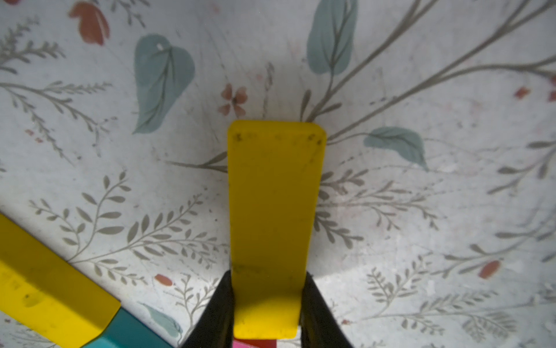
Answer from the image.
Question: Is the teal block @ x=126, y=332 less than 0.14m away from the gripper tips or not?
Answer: Yep

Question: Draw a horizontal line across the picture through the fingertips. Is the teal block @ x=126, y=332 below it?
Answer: Yep.

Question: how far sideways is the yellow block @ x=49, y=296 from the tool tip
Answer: The left/right displacement of the yellow block @ x=49, y=296 relative to the tool tip is 0.101m left.

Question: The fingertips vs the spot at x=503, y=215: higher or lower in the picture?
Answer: The fingertips are lower in the picture.

